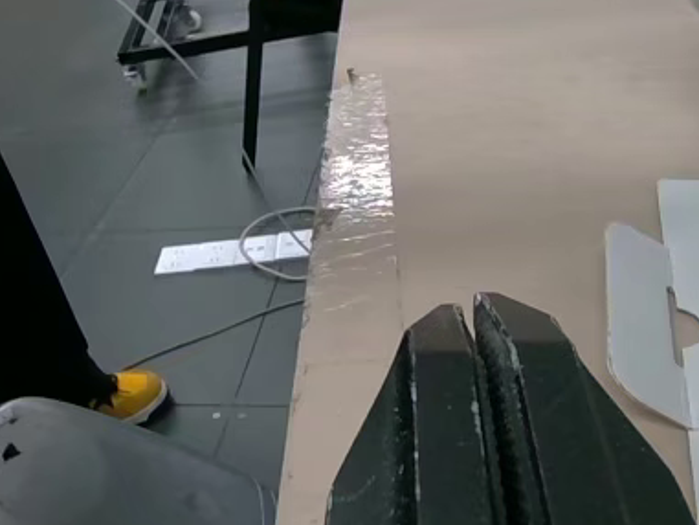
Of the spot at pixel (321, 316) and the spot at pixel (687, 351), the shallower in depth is the spot at pixel (687, 351).
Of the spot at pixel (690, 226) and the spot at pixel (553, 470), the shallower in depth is the spot at pixel (553, 470).
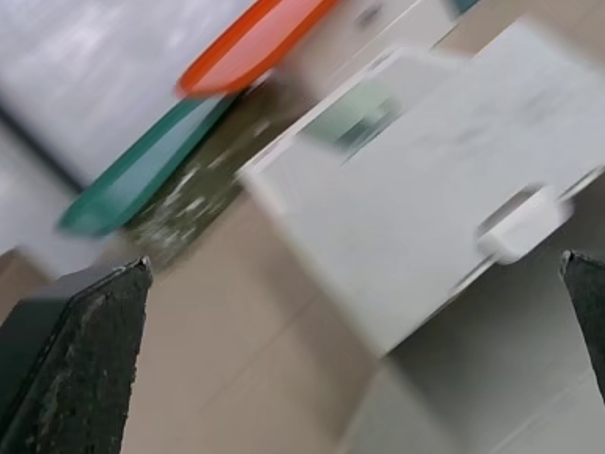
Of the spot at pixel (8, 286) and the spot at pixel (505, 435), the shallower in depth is the spot at pixel (505, 435).
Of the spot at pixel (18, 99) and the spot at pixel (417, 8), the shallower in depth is the spot at pixel (417, 8).
